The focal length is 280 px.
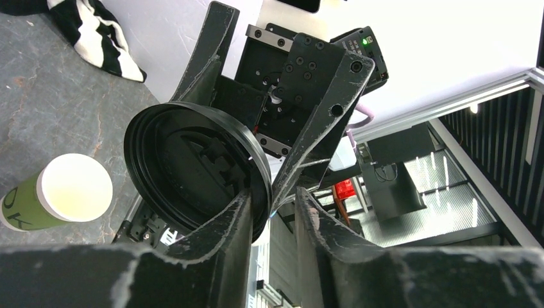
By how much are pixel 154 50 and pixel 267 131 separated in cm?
60.0

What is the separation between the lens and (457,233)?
374.2cm

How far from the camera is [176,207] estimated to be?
0.568ft

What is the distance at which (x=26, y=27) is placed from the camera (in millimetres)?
467

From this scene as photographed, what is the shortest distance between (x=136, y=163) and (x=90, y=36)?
54.5 cm

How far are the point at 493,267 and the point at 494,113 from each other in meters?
4.311

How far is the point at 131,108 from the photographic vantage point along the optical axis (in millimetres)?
632

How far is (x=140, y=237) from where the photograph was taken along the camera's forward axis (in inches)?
20.90

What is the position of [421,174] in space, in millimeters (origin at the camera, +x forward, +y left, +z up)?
(4262, -2240, -298)

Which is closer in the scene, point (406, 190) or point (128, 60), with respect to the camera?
point (128, 60)

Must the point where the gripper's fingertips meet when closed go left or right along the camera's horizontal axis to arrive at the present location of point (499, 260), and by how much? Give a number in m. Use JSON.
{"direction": "right", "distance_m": 0.028}

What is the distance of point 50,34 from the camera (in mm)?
504

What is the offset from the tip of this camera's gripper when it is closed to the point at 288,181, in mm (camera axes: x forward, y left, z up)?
(10, -9, 4)

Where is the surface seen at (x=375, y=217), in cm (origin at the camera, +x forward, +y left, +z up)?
(422.2, -150.9, -95.0)

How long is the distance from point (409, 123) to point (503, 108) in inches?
130.28

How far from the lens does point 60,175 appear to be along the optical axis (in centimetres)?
33.0

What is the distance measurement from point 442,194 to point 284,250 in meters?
2.560

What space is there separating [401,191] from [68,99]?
4.443m

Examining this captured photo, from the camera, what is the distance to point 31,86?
441 mm

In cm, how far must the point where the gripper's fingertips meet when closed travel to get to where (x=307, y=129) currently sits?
4.9

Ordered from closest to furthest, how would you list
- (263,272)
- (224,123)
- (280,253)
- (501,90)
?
(224,123)
(501,90)
(263,272)
(280,253)

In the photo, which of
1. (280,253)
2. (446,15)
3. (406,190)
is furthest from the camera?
(406,190)

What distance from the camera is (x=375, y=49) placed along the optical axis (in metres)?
0.255

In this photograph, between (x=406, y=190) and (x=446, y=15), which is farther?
(x=406, y=190)

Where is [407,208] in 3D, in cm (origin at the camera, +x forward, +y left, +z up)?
(410.1, -193.5, -80.1)

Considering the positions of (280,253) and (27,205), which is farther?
(280,253)

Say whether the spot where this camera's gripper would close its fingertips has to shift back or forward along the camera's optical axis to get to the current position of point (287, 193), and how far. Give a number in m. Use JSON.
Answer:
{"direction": "forward", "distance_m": 0.025}
